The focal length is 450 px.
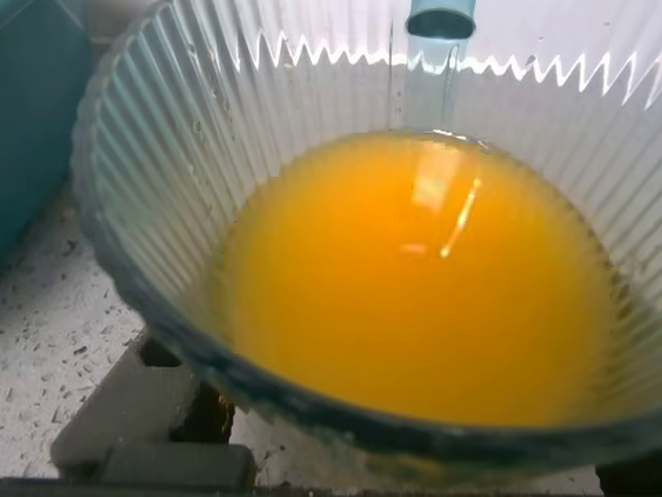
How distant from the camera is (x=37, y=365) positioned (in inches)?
5.79

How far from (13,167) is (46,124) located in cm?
1.9

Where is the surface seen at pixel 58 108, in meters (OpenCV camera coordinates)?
(-0.094, -0.049, 0.162)

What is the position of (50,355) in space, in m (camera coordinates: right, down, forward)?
(-0.089, 0.034, 0.149)

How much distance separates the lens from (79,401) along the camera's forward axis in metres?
0.139

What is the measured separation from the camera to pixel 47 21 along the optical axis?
0.468 feet

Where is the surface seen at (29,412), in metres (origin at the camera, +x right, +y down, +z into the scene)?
(-0.089, 0.049, 0.138)

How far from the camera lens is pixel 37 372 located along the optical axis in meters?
0.146

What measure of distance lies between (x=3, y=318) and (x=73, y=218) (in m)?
0.043

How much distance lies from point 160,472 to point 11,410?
0.348 ft

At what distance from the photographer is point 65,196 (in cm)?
18.7

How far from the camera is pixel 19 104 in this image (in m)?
0.142

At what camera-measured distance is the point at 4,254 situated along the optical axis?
0.562 feet

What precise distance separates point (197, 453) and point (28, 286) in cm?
13.3

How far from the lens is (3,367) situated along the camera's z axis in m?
0.147

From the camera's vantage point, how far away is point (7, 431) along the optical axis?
0.136m
